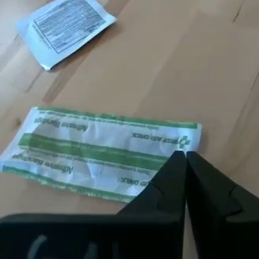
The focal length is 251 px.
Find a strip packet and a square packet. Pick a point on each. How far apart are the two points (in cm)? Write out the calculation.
Strip packet: pixel (98, 150), depth ≈ 12.4 cm
Square packet: pixel (66, 25), depth ≈ 16.1 cm
Offset across the image ≈ 8.4 cm
Depth offset = 16.1 − 12.4 = 3.7 cm
Total distance = √(offset across the image² + depth offset²) = √(8.4² + 3.7²) = 9.2 cm
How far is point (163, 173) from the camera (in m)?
0.083
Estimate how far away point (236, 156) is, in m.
0.118
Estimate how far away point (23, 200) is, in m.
0.123
